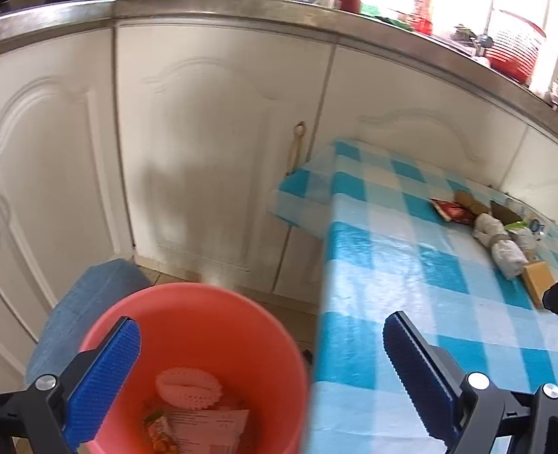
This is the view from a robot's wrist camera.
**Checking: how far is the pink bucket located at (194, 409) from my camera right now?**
It's roughly 36.7 centimetres from the lens.

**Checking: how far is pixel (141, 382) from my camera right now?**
It's roughly 34.0 centimetres from the lens.

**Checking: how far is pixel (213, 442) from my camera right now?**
It's roughly 32.6 centimetres from the lens.

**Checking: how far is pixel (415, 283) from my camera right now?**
It's roughly 25.4 centimetres from the lens.

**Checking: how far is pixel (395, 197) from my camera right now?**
It's roughly 37.4 centimetres from the lens.

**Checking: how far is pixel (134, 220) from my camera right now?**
It's roughly 74.7 centimetres from the lens.

